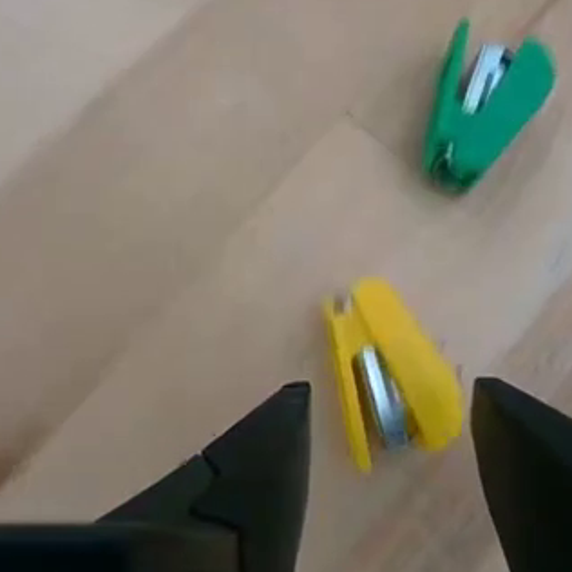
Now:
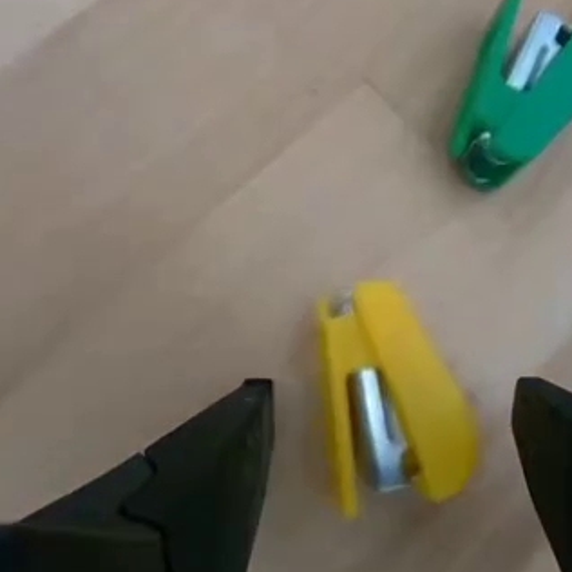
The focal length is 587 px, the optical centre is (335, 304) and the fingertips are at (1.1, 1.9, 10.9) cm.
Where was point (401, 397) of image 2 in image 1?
[399, 375]
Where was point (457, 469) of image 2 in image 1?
[449, 429]
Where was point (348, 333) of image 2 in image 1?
[350, 325]
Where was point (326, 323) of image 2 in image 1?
[332, 319]
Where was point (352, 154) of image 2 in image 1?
[342, 177]
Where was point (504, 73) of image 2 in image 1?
[459, 99]
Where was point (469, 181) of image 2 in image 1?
[441, 190]
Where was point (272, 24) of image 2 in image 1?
[262, 79]
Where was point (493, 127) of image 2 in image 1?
[454, 146]
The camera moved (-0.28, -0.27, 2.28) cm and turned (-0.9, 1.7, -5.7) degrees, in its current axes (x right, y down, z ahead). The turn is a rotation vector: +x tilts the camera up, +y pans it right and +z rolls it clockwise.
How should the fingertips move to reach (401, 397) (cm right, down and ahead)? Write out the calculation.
Same point in image 1: (399, 375)
Lens distortion: small
Corrected for the turn = (399, 375) rotated by (0.9, -1.7, 5.7) degrees = (374, 371)
Shift in x = 374 - 401 = -27 px
Pixels from centre = 374 - 335 = 39 px
Depth = (focal length * move right - pixels from centre * move ahead) / shift = (587 * (-0.28) - 39 * 2.28) / (-27) = (-164.36 - 88.92) / (-27) = -253.28 / (-27) = 9.4 cm
Right of the camera = (x - centre x) * depth / focal length = (401 - 335) * 9.4 / 587 = 1.1 cm
Down from the camera = (y - centre y) * depth / focal length = (397 - 304) * 9.4 / 587 = 1.5 cm
From the fingertips = (right, down, depth) - fingertips = (1.1, 1.5, 9.4) - (1.1, 1.9, 10.9) = (0.0, -0.4, -1.5) cm
Between the fingers? yes
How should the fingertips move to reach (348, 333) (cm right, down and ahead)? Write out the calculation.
Same point in image 1: (350, 325)
Lens distortion: small
Corrected for the turn = (350, 325) rotated by (0.9, -1.7, 5.7) degrees = (331, 316)
Shift in x = 331 - 348 = -17 px
Pixels from centre = 331 - 335 = -4 px
Depth = (focal length * move right - pixels from centre * move ahead) / shift = (587 * (-0.28) - (-4) * 2.28) / (-17) = (-164.36 - (-9.12)) / (-17) = -155.24 / (-17) = 9.1 cm
Right of the camera = (x - centre x) * depth / focal length = (348 - 335) * 9.1 / 587 = 0.2 cm
Down from the camera = (y - centre y) * depth / focal length = (333 - 304) * 9.1 / 587 = 0.4 cm
From the fingertips = (right, down, depth) - fingertips = (0.2, 0.4, 9.1) - (1.1, 1.9, 10.9) = (-0.9, -1.5, -1.8) cm
Between the fingers? no
